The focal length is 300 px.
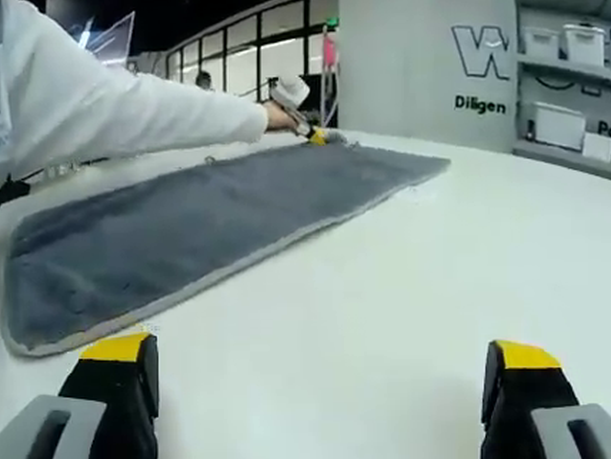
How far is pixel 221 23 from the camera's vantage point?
440.3 centimetres

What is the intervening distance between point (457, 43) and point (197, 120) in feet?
8.273

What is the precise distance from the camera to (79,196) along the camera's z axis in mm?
399

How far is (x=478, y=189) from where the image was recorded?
0.407 metres

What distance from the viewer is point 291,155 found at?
593 millimetres

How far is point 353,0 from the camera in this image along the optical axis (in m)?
2.245

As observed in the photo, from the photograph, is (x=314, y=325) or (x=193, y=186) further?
(x=193, y=186)

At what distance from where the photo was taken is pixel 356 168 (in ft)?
1.559

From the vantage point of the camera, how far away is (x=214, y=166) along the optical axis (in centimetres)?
50.3

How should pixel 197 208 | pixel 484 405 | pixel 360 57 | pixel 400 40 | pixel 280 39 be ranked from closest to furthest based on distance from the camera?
pixel 484 405 → pixel 197 208 → pixel 400 40 → pixel 360 57 → pixel 280 39

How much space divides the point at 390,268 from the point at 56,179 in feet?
2.459

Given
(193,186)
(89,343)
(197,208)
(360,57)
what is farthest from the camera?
(360,57)

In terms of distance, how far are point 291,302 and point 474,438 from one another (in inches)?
5.22

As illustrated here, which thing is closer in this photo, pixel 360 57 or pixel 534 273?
pixel 534 273

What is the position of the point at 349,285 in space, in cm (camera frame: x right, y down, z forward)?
(3.0, 3.8, 20.3)

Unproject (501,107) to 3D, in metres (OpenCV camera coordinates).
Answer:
(1.591, -0.952, 1.918)

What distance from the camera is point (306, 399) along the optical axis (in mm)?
120

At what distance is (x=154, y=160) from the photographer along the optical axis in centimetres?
64.5

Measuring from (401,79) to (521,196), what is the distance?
239.6 cm

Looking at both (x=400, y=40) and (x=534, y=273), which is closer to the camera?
(x=534, y=273)

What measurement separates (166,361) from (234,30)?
18.238 feet

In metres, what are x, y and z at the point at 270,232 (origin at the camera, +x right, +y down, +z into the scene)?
(-0.031, 0.003, 0.265)

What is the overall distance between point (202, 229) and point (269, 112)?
15.97 inches
